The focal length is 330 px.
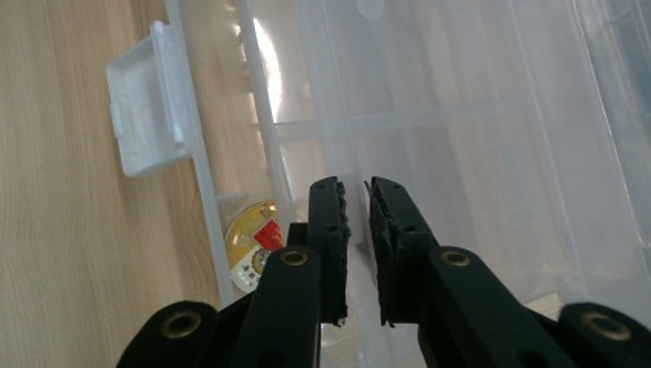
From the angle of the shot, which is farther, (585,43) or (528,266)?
(585,43)

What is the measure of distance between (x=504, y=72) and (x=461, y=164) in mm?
70

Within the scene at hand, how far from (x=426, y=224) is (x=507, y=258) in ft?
0.484

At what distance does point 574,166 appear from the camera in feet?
0.711

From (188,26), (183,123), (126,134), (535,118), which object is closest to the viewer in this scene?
(183,123)

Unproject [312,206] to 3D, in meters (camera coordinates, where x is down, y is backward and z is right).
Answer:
(0.006, -0.092, -0.003)

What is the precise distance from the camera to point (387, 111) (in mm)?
181

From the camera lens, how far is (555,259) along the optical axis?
0.206 metres

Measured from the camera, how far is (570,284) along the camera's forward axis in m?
0.208

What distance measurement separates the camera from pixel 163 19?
10.21 inches

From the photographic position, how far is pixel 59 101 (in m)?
0.226

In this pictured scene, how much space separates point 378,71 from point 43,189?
224 millimetres

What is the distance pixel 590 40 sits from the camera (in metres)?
0.230

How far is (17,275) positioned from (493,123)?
0.305m

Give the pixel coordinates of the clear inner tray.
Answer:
(462,154)

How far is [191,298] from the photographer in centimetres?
23.4

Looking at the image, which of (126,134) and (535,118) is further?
(535,118)

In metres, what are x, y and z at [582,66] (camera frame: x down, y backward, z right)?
(-0.080, -0.226, 0.176)
